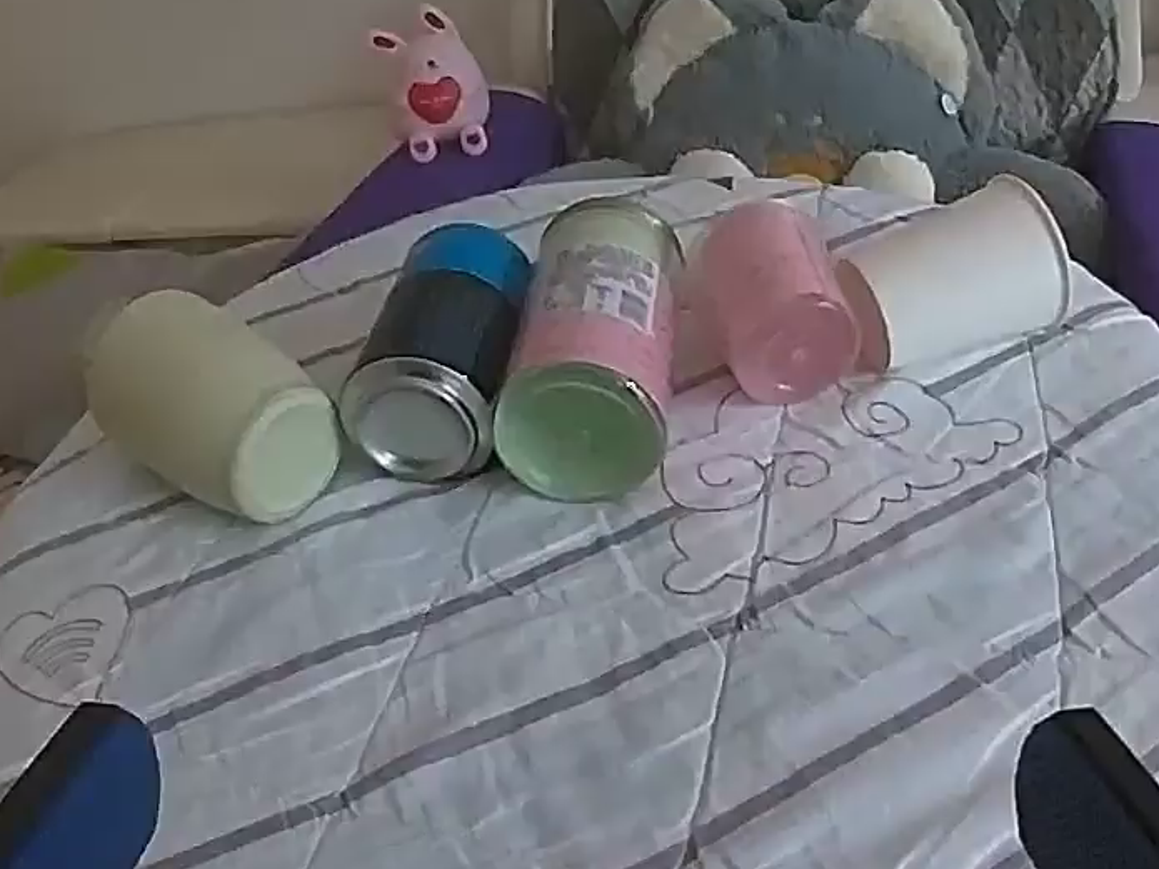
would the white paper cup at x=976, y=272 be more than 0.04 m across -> Yes
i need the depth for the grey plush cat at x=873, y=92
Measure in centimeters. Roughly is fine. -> About 97 cm
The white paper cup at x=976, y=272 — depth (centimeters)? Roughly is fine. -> About 41 cm
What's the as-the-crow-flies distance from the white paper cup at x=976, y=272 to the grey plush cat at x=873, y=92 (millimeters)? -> About 636 mm
